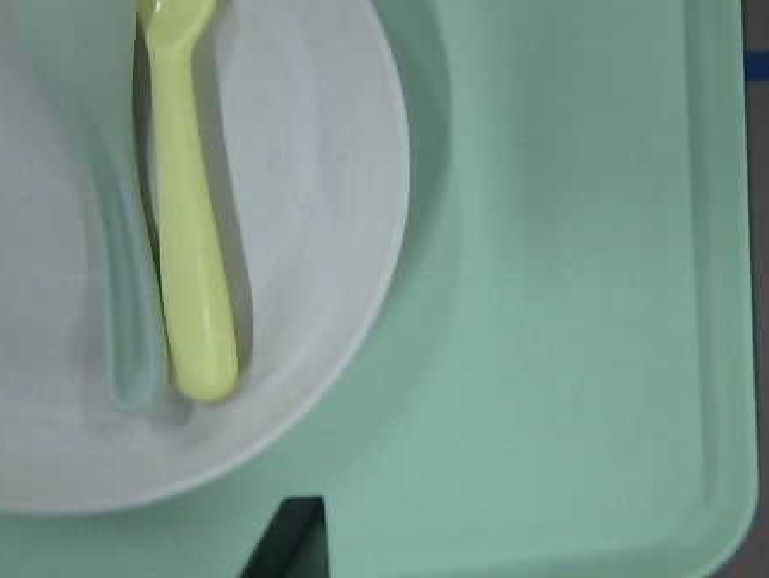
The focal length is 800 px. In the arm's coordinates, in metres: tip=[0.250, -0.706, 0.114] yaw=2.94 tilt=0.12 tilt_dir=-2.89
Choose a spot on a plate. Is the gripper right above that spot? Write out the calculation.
Plate: pixel (304, 202)
Spot straight below the gripper: (509, 377)
Offset right in the picture ≈ -0.065 m
Offset up in the picture ≈ 0.061 m
Picture right, in the arm's axes = (cos(yaw), sin(yaw)) = (cos(2.94), sin(2.94)) = (-0.980, 0.200)
Picture up, in the arm's axes = (-sin(yaw), cos(yaw)) = (-0.200, -0.980)
Move = offset right × picture right + offset up × picture up = -0.065 × (-0.980, 0.200) + 0.061 × (-0.200, -0.980) = (0.052, -0.073) m
Goal = tip + move = (0.250, -0.706) + (0.052, -0.073) = (0.302, -0.779) m
Length of the move = √(0.052² + (-0.073)²) = 0.090 m
Lined up (within 0.02 m)? 0.090 ≥ 0.02, so no
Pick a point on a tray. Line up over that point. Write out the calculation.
Tray: pixel (588, 238)
Spot straight below the gripper: (509, 377)
Offset right in the picture ≈ 0.027 m
Offset up in the picture ≈ 0.046 m
Picture right, in the arm's axes = (cos(yaw), sin(yaw)) = (cos(2.94), sin(2.94)) = (-0.980, 0.200)
Picture up, in the arm's axes = (-sin(yaw), cos(yaw)) = (-0.200, -0.980)
Move = offset right × picture right + offset up × picture up = 0.027 × (-0.980, 0.200) + 0.046 × (-0.200, -0.980) = (-0.036, -0.040) m
Goal = tip + move = (0.250, -0.706) + (-0.036, -0.040) = (0.214, -0.746) m
Length of the move = √((-0.036)² + (-0.040)²) = 0.054 m
Already lined up (within 0.02 m)? 0.054 ≥ 0.02, so no
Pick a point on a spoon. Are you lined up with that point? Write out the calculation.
Spoon: pixel (90, 64)
Spot straight below the gripper: (509, 377)
Offset right in the picture ≈ -0.123 m
Offset up in the picture ≈ 0.103 m
Picture right, in the arm's axes = (cos(yaw), sin(yaw)) = (cos(2.94), sin(2.94)) = (-0.980, 0.200)
Picture up, in the arm's axes = (-sin(yaw), cos(yaw)) = (-0.200, -0.980)
Move = offset right × picture right + offset up × picture up = -0.123 × (-0.980, 0.200) + 0.103 × (-0.200, -0.980) = (0.100, -0.126) m
Goal = tip + move = (0.250, -0.706) + (0.100, -0.126) = (0.350, -0.832) m
Length of the move = √(0.100² + (-0.126)²) = 0.161 m
Lined up (within 0.02 m)? 0.161 ≥ 0.02, so no
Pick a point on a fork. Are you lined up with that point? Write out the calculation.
Fork: pixel (183, 150)
Spot straight below the gripper: (509, 377)
Offset right in the picture ≈ -0.099 m
Offset up in the picture ≈ 0.078 m
Picture right, in the arm's axes = (cos(yaw), sin(yaw)) = (cos(2.94), sin(2.94)) = (-0.980, 0.200)
Picture up, in the arm's axes = (-sin(yaw), cos(yaw)) = (-0.200, -0.980)
Move = offset right × picture right + offset up × picture up = -0.099 × (-0.980, 0.200) + 0.078 × (-0.200, -0.980) = (0.081, -0.096) m
Goal = tip + move = (0.250, -0.706) + (0.081, -0.096) = (0.331, -0.802) m
Length of the move = √(0.081² + (-0.096)²) = 0.126 m
Lined up (within 0.02 m)? 0.126 ≥ 0.02, so no
